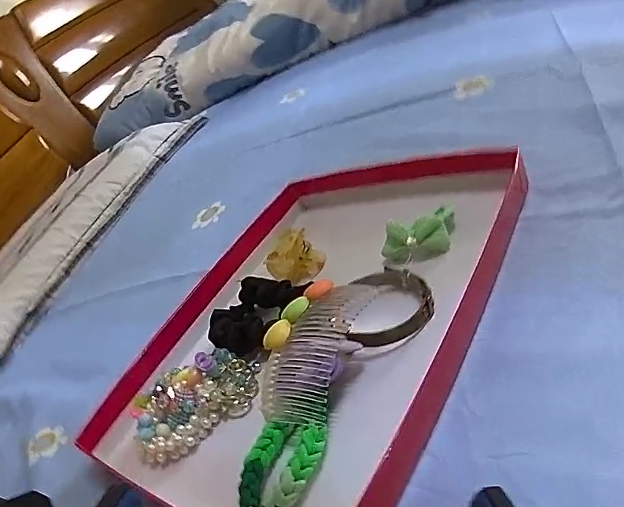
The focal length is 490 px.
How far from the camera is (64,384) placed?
15.98 inches

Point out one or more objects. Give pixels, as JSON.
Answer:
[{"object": "red tray", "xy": [418, 362]}]

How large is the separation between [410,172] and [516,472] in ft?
0.82

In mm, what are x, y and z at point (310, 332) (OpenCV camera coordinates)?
(-1, 39, 237)

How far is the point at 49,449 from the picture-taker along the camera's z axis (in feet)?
1.06

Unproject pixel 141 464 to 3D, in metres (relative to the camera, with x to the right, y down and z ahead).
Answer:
(-0.106, 0.125, 0.263)

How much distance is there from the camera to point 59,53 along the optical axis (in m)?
1.15

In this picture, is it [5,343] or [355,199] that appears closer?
[355,199]

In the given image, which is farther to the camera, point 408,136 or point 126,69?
point 126,69

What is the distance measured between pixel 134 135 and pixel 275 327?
0.77 m

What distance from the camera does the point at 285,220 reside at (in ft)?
1.39

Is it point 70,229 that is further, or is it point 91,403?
point 70,229

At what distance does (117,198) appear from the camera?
0.77 meters

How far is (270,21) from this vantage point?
90.4cm

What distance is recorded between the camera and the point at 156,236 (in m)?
0.58

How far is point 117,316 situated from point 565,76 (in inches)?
19.65

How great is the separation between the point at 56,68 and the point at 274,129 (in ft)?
2.85

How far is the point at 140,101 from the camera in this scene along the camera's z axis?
1.01 metres
